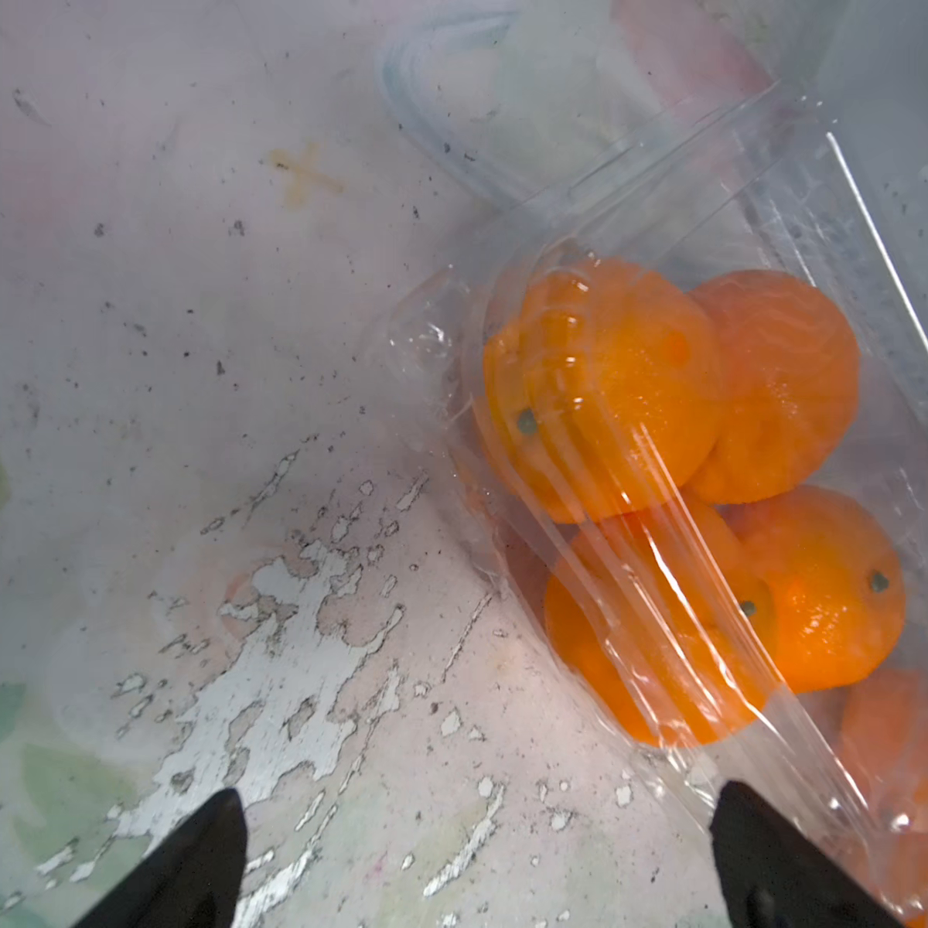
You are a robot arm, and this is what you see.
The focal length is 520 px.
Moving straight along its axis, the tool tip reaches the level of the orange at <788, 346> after 12 centimetres.
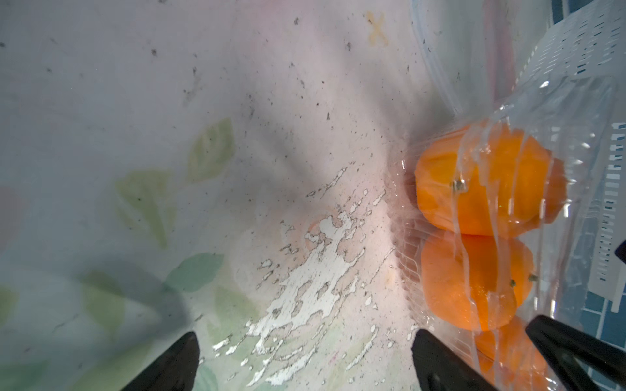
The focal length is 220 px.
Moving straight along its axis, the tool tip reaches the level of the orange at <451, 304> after 5 centimetres.
